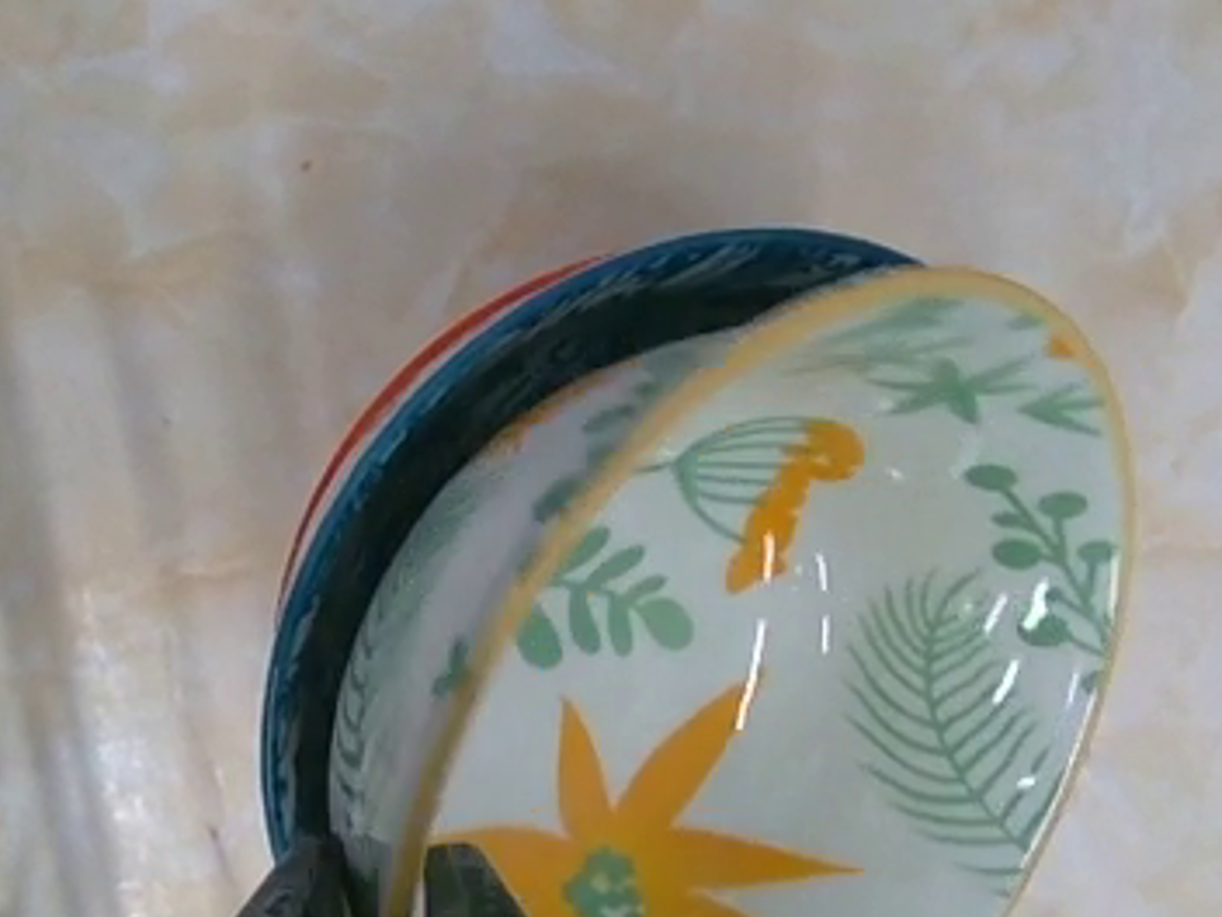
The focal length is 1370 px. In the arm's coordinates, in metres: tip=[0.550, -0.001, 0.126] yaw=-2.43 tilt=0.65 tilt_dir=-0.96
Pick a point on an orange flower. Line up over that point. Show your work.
Orange flower: pixel (609, 887)
Going straight down, the gripper lands at: (385, 842)
Gap right in the picture ≈ 0.028 m
Gap up in the picture ≈ -0.012 m
Picture right, in the arm's axes = (cos(yaw), sin(yaw)) = (cos(-2.43), sin(-2.43)) = (-0.757, -0.653)
Picture up, in the arm's axes = (-sin(yaw), cos(yaw)) = (0.653, -0.757)
Move = gap right * picture right + gap up * picture up = 0.028 * (-0.757, -0.653) + (-0.012) * (0.653, -0.757) = (-0.029, -0.009) m
New position = tip + move = (0.550, -0.001) + (-0.029, -0.009) = (0.521, -0.010) m
Length of the move = sqrt((-0.029)^2 + (-0.009)^2) = 0.030 m
Lined up before the move (within 0.02 m)? 0.030 >= 0.02, so no
